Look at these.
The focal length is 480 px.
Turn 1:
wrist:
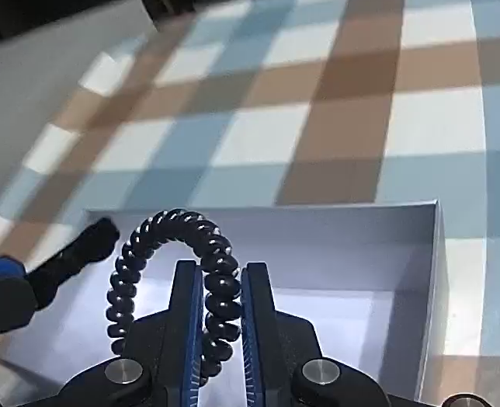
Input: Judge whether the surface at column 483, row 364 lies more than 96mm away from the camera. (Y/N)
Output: Y
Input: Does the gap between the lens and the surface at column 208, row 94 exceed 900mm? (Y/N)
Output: N
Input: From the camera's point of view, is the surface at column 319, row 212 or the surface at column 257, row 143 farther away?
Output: The surface at column 257, row 143 is deeper.
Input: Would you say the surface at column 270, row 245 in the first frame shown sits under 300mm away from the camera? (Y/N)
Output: Y
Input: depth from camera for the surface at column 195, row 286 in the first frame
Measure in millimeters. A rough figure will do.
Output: The surface at column 195, row 286 in the first frame sits about 110mm away.
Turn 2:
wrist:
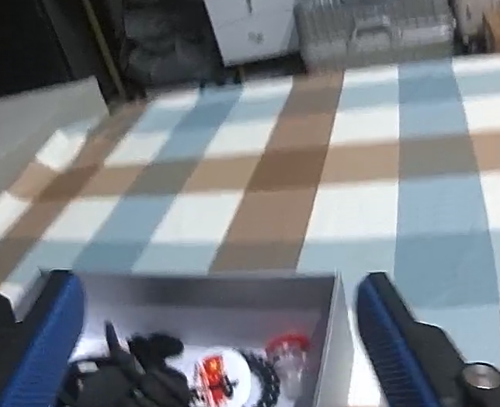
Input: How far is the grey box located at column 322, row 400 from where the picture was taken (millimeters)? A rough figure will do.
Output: I'd estimate 169mm.
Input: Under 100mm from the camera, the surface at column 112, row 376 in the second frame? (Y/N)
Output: N
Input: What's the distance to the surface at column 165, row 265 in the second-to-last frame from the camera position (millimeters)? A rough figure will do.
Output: Approximately 258mm.
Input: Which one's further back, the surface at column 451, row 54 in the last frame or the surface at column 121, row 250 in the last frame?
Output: The surface at column 451, row 54 in the last frame is the more distant one.
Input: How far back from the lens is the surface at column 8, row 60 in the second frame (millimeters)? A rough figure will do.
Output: Estimated at 1956mm.
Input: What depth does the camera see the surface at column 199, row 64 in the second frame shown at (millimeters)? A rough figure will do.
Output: Roughly 1857mm from the viewpoint.
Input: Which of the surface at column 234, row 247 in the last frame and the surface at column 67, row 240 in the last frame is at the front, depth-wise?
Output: I'd say the surface at column 234, row 247 in the last frame.
